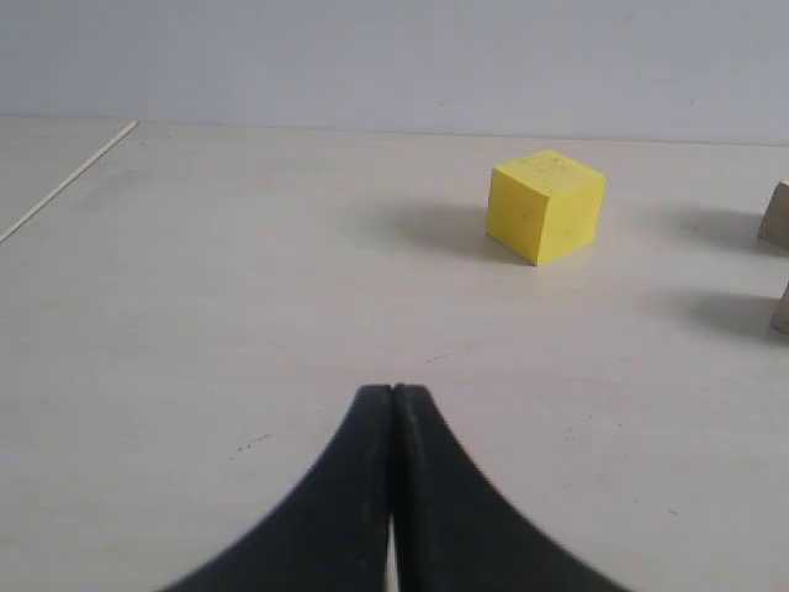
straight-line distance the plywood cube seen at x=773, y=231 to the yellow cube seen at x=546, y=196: 20.0 cm
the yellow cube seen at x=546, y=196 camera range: 42.3 cm
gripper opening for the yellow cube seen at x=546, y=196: 8.4 cm
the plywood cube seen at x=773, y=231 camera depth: 48.0 cm
